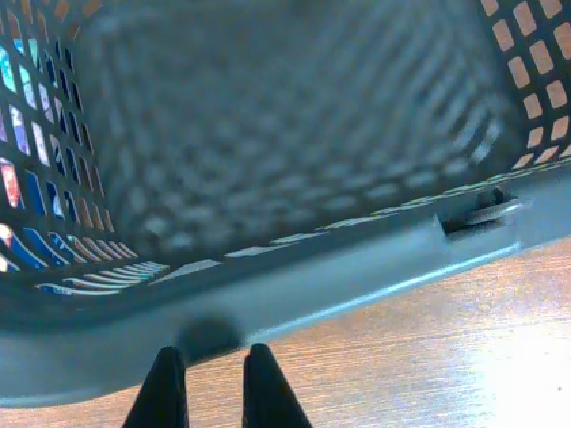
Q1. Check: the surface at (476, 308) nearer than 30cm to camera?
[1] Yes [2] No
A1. [2]

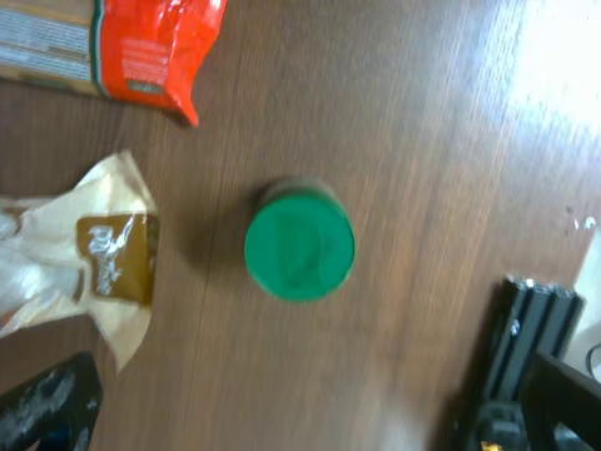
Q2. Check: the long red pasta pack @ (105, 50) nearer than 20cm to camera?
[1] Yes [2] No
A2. [2]

